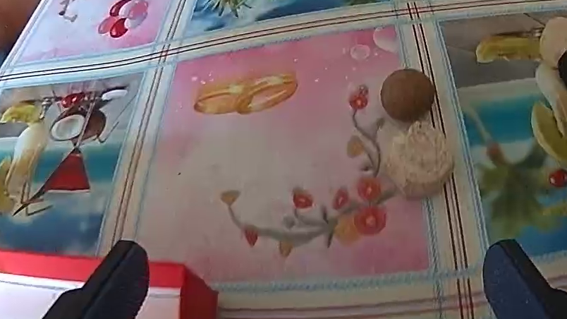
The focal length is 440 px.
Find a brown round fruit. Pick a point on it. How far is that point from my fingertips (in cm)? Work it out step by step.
Where the fingertips would meet: at (313, 240), depth ≈ 13.1 cm
Brown round fruit: at (407, 89), depth ≈ 17.3 cm
Forward = object depth - fingertip depth = 17.3 - 13.1 = 4.2 cm
Right of the fingertips ≈ 3.8 cm
Down from the fingertips ≈ -5.0 cm
Total distance = √(forward² + right² + down²) = √(4.2² + 3.8² + (-5.0)²) = 7.6 cm
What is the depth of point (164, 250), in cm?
17.0
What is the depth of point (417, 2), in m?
0.226
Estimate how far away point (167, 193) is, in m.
0.187
